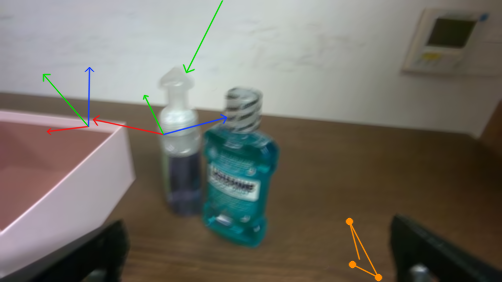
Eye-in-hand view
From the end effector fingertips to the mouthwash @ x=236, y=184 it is 6.0 inches.
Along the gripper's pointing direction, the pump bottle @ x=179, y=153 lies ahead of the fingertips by 6.8 inches.
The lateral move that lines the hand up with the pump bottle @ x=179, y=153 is 3.0 inches left.
